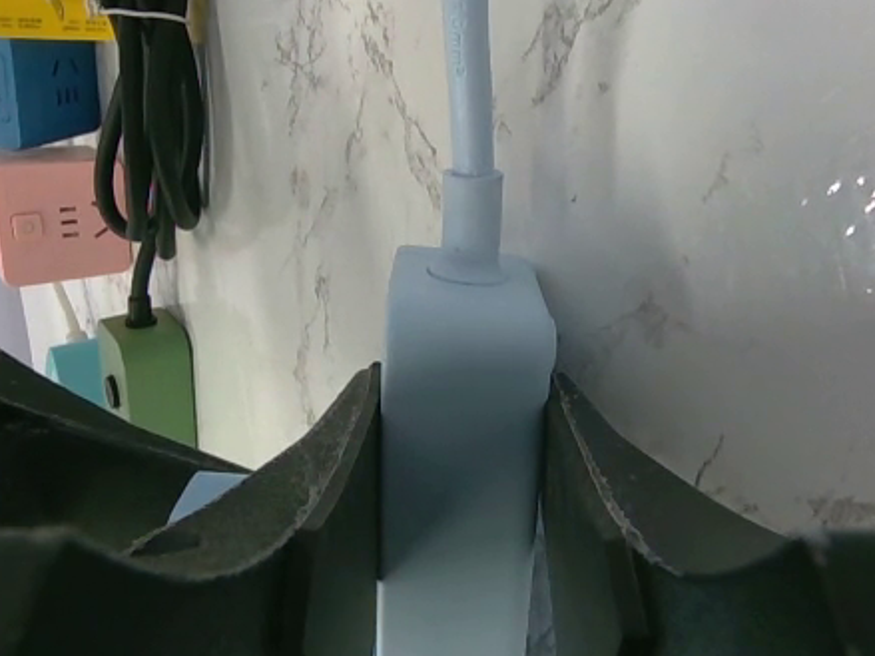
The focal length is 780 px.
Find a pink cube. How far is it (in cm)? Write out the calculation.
Position in the image: (44, 228)
Edge pixels: (42, 148), (62, 280)
Span in the image = sqrt((62 - 42)^2 + (280 - 148)^2) = 134 px
Physical span ≈ 6.5 cm
Depth = focal length * physical span / span in the image = 780 * 6.5 / 134 = 37.8 cm
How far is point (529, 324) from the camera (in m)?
0.122
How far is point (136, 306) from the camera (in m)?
0.345
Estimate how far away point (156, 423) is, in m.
0.347
